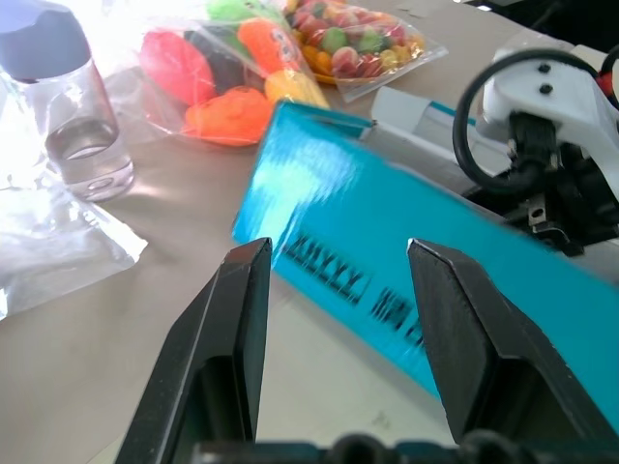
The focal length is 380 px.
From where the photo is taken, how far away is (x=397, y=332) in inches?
7.75

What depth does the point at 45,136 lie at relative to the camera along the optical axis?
0.277 metres

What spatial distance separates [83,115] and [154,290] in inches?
5.63

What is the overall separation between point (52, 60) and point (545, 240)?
322 mm

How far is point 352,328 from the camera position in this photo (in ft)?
0.684

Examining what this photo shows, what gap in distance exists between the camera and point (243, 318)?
6.5cm

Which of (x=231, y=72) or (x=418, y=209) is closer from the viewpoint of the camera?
(x=418, y=209)

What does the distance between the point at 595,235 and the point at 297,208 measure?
6.03 inches

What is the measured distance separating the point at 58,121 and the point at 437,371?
0.308 meters

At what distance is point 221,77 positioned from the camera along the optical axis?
13.74 inches

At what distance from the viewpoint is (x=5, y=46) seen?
0.235 meters

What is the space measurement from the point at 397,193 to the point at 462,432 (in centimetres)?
12.9

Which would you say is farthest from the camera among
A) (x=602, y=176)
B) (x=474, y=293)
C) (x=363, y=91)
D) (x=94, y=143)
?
(x=363, y=91)

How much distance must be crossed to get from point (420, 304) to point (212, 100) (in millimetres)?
310

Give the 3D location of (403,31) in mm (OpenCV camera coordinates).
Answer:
(117, -249, 463)

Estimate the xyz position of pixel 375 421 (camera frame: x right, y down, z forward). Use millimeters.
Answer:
(40, 114, 227)

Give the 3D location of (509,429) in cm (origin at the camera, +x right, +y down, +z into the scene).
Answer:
(3.5, 3.4, 6.5)

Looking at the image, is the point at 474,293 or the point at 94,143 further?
the point at 94,143

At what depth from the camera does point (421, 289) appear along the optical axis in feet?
0.311

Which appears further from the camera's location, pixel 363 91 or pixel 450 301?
pixel 363 91

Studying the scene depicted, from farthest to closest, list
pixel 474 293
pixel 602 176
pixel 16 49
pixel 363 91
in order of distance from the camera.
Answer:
pixel 363 91 → pixel 16 49 → pixel 602 176 → pixel 474 293

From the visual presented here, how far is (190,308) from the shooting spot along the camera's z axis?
2.80 inches

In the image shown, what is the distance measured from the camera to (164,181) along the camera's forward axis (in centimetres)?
36.2
